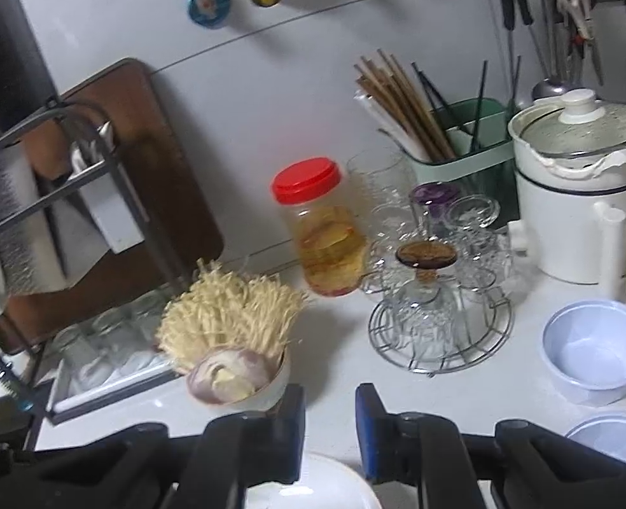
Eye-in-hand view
How far into the scene is pixel (93, 465), counting from the camera?
0.072 m
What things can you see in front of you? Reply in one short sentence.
I can see a red-lidded jar, glasses on a wire rack, a bowl of enoki-like mushrooms and garlic, a green container of chopsticks, a white pot, pale bowls and a wooden board.
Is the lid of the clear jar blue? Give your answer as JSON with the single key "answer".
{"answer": "no"}
Let me know the depth of the dish rack at (23, 215).
0.455 m
Find out if the chopstick holder at (453, 143) is farther than 1.1 m from the camera
no
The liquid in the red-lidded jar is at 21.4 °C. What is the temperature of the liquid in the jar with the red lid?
It is 21.4 °C.
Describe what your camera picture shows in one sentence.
A two-fingered gripper is held over a white kitchen counter with glassware on a wire rack, a red-lidded jar, a bowl of pale stringy mushrooms, a white pot and a cutting board against the wall.
